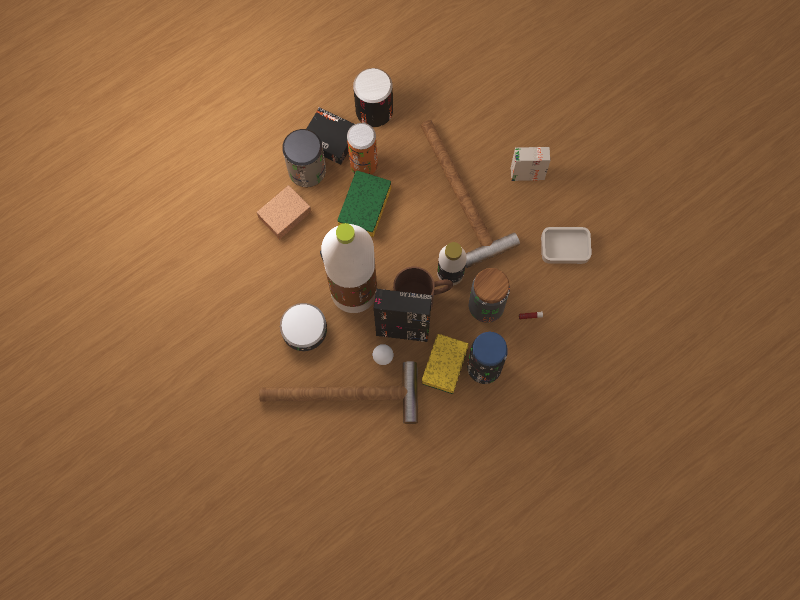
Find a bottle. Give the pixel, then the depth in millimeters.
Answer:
(452,263), 1934 millimeters

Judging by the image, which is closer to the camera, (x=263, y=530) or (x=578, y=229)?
(x=263, y=530)

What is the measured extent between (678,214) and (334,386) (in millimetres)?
734

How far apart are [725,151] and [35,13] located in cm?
141.4

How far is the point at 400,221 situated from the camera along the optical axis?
6.791 ft

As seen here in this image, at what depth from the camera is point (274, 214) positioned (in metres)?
2.04

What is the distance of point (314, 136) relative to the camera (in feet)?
6.57

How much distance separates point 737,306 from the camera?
2016 mm

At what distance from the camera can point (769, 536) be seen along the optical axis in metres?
1.89

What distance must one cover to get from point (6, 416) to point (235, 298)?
1.521ft

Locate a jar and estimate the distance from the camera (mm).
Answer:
[487, 357], 1840 mm

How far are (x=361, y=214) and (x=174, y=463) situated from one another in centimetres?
57.1

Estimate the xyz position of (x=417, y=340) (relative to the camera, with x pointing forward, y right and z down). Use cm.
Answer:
(199.7, 3.2, 7.5)

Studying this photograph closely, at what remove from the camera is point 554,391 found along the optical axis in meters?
1.97

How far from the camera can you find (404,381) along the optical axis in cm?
195.6

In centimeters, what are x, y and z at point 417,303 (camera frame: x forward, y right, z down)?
(183.5, 3.0, 0.6)

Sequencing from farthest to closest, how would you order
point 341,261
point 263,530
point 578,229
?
point 578,229, point 263,530, point 341,261

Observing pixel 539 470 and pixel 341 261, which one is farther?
pixel 539 470

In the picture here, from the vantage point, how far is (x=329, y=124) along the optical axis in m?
2.10
